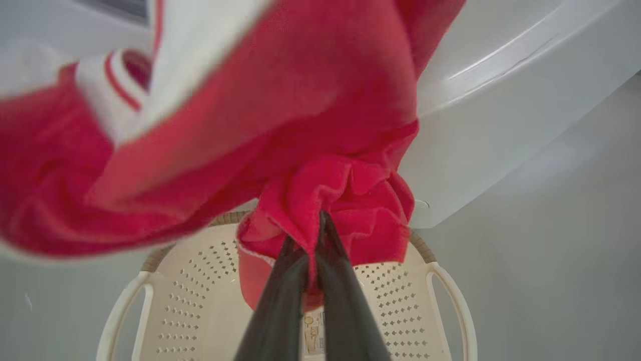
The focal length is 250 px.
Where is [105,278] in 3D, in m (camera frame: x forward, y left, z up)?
(0.332, 0.302, -0.118)

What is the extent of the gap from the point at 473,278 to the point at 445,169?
0.937ft

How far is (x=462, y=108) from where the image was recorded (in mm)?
203

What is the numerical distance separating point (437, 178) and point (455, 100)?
12.3 centimetres

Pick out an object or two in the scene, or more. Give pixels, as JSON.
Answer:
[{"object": "basket", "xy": [200, 295]}, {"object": "clothes", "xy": [325, 101]}]

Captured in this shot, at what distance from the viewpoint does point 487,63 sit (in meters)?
0.170

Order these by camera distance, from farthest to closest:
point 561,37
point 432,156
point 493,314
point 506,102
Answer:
point 493,314 > point 432,156 > point 506,102 > point 561,37

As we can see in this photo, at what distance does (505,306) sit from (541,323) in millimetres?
78

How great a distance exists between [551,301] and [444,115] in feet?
1.677

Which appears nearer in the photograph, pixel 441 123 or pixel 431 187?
pixel 441 123

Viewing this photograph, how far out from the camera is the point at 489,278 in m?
0.458

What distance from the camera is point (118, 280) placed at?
13.18 inches

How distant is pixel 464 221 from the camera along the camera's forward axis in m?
0.512

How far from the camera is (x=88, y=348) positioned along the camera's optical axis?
0.954 ft

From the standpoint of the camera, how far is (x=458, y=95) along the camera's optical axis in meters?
0.192

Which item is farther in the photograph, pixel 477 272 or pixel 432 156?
pixel 477 272

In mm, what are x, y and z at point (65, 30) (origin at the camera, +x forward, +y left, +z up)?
(139, 157, 100)

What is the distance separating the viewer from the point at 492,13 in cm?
15.0
